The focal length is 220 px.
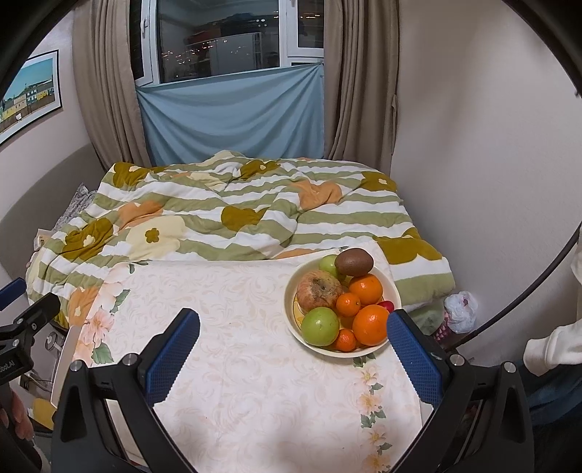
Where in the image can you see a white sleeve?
(553, 346)

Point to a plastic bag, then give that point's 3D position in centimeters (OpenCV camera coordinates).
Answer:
(460, 307), at (60.8, 21.4, 61.5)

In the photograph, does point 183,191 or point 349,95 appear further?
point 349,95

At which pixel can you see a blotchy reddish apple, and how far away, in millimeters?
[319, 289], 326 millimeters

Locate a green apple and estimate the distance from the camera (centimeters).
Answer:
[319,326], 28.0 centimeters

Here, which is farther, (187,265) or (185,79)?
(185,79)

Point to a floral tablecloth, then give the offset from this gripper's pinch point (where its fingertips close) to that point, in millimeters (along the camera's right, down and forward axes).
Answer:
(255, 364), offset (-56, 138, 175)

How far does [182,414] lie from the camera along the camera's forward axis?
0.760ft

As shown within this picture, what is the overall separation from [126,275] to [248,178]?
2.750ft

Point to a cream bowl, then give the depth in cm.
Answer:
(394, 291), 35.3 cm

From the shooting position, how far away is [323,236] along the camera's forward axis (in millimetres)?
788

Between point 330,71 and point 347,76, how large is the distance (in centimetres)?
10.3

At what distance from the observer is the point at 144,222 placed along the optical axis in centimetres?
81.2

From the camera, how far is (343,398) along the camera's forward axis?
0.855ft

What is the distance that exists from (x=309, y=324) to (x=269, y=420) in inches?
5.96

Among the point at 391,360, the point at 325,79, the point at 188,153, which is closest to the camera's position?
the point at 391,360

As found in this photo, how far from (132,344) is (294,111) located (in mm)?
1505

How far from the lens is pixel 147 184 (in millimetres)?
886

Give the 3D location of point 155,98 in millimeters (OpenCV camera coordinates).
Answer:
(-963, -1057, 1090)

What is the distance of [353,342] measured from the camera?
290 mm

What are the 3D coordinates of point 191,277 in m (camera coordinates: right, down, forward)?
(-0.206, 0.059, 0.425)

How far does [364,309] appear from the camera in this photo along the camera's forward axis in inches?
11.81

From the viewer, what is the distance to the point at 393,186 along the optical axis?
3.462 ft
